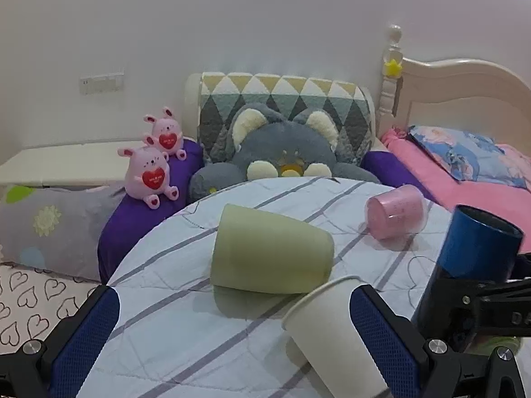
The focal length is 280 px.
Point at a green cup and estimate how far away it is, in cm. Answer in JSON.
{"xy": [262, 251], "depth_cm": 22.4}
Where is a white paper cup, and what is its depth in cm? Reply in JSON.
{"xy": [320, 326], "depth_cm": 17.0}
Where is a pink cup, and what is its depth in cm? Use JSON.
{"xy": [398, 212], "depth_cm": 29.6}
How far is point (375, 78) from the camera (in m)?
1.01
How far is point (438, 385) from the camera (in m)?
0.04
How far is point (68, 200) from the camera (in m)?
0.86
